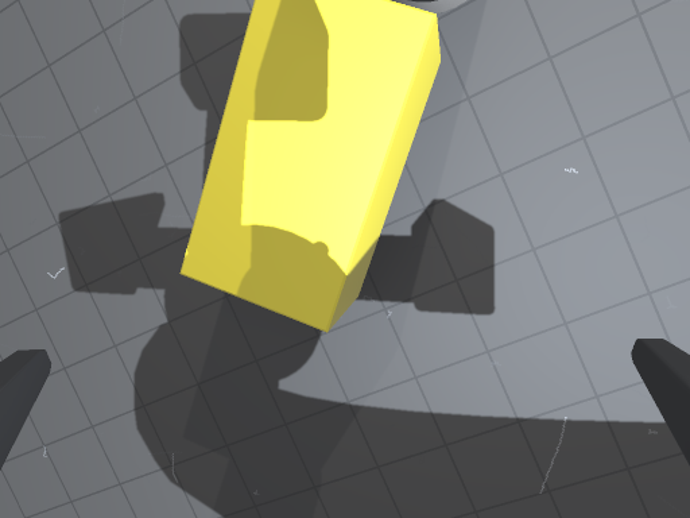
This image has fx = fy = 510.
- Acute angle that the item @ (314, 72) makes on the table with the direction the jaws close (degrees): 70
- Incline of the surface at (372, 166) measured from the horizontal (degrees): 1
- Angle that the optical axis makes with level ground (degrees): 76
